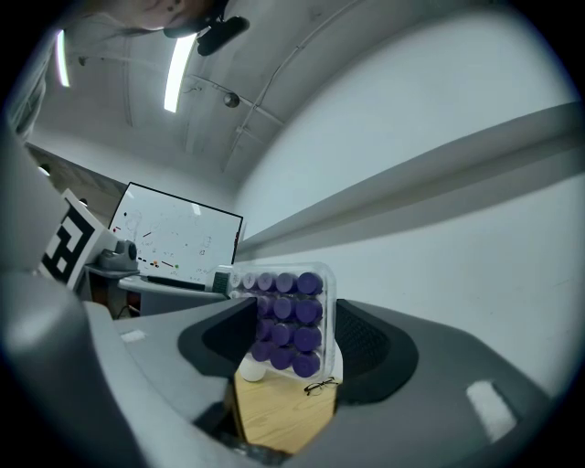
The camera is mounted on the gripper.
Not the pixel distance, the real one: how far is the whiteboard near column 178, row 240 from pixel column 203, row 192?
approximately 159 cm
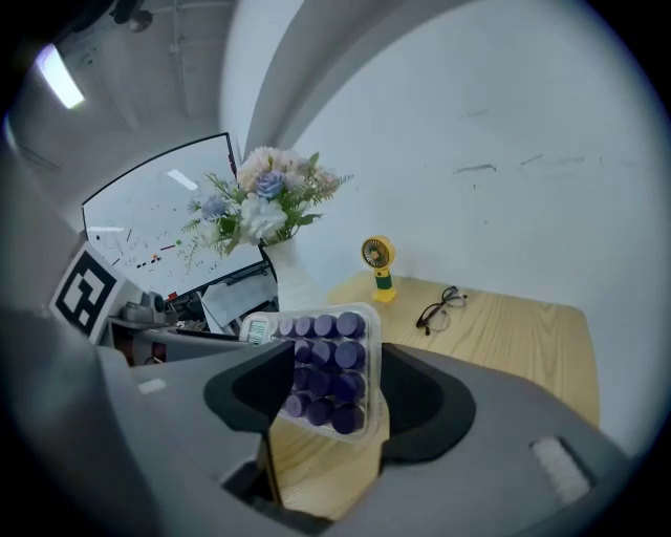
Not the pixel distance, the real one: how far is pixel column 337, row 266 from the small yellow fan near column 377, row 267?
approximately 36 cm
